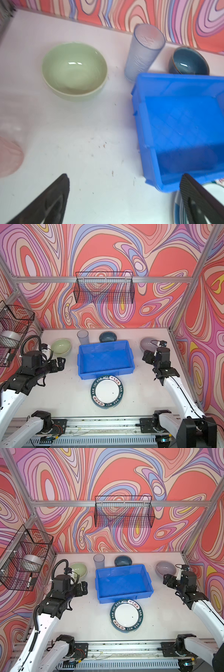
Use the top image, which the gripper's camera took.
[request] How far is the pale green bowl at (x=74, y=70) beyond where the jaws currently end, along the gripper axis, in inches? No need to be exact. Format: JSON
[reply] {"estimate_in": 13}
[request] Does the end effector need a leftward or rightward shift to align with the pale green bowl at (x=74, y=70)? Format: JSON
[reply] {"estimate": "left"}
